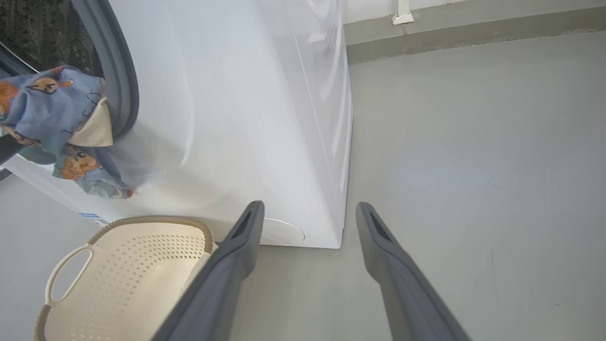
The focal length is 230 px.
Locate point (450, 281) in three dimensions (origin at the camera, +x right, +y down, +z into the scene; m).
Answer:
(0.217, 0.168, 0.337)

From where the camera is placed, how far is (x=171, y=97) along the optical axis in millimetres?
223

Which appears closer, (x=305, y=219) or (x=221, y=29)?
(x=221, y=29)

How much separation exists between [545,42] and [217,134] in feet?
3.053

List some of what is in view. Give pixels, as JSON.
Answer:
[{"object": "grey rubber ring", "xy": [120, 85]}]

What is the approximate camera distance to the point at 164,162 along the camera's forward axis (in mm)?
301

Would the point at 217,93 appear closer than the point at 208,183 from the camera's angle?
Yes

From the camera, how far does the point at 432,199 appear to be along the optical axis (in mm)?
428

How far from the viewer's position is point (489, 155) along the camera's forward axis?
45.1cm

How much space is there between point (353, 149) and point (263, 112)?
15.76 inches

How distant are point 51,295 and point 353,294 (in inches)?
19.50

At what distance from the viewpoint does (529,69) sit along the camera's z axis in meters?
0.572

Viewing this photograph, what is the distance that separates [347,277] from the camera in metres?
0.383

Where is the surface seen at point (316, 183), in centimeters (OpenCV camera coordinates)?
(1.5, 1.8, 26.6)

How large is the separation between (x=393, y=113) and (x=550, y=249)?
1.340 ft

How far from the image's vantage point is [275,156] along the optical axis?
237 millimetres

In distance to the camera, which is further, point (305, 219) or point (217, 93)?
point (305, 219)

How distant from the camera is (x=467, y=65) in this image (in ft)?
2.140
